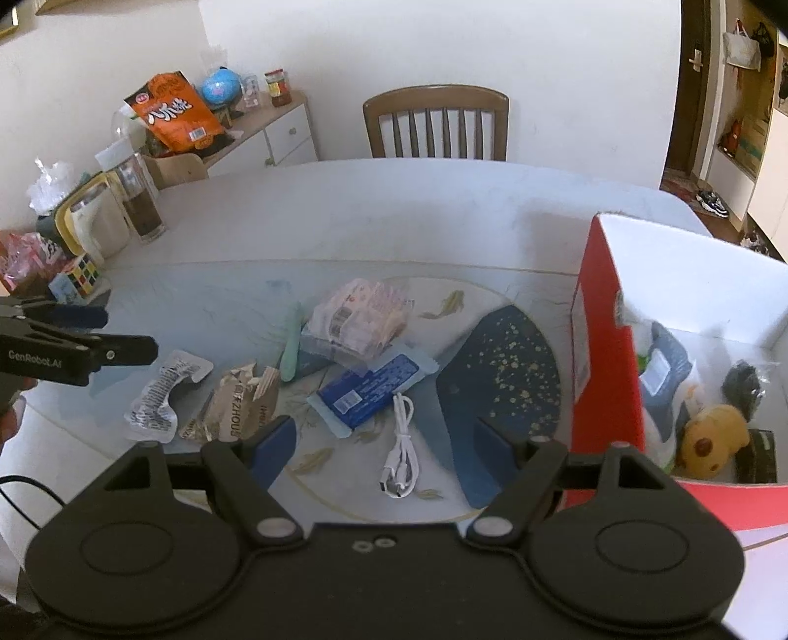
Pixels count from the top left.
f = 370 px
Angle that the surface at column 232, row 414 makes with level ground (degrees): 14
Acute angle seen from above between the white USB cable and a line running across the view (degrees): 79
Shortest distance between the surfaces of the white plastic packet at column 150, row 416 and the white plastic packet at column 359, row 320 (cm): 10
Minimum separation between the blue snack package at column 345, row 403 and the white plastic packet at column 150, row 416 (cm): 12
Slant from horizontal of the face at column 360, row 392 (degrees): 1
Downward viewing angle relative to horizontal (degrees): 46
